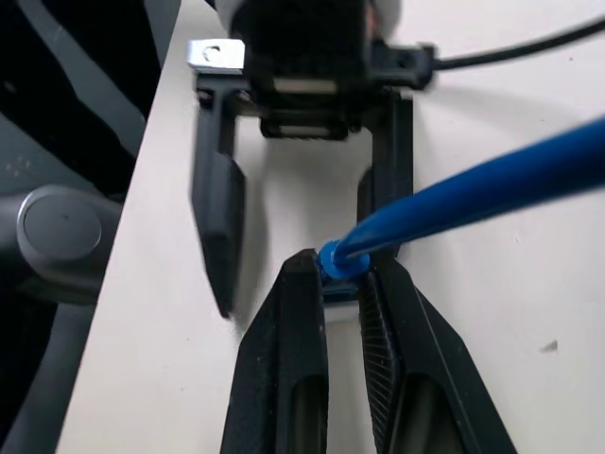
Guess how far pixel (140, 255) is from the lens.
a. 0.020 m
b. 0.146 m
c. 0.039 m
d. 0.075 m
b
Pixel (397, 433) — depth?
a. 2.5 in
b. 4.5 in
a
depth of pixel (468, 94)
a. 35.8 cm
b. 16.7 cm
b
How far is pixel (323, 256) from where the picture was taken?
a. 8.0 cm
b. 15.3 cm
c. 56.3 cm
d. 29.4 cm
a
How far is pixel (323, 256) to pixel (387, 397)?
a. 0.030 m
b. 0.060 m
a
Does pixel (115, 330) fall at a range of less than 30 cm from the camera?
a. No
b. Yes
b
